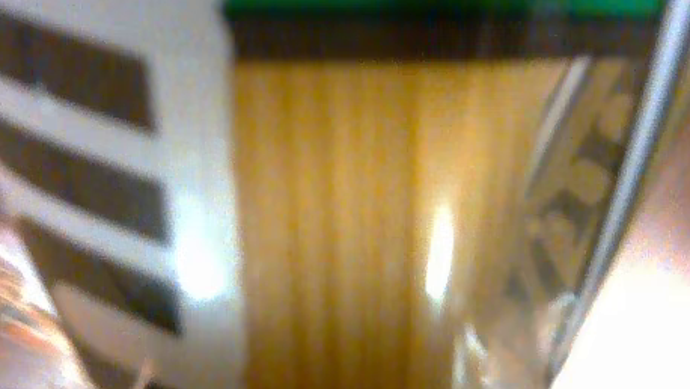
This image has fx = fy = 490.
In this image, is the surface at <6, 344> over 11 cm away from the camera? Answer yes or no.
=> Yes
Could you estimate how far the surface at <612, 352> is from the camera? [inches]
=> 10.4 in from the camera.
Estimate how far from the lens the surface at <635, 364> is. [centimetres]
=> The camera is 26.8 cm from the surface at <635, 364>.
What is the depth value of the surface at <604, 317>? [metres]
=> About 0.259 m.
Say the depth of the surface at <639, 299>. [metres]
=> Roughly 0.258 m.
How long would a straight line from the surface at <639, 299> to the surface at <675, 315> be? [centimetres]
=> Straight line: 2.3 cm.
